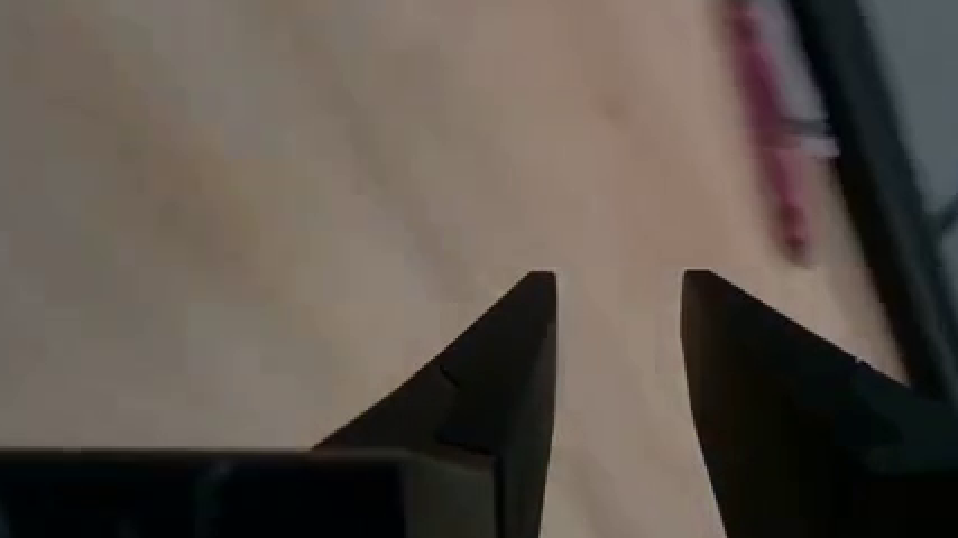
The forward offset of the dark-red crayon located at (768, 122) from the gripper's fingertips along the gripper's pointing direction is 12.2 cm.
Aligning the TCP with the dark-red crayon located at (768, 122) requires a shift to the right.
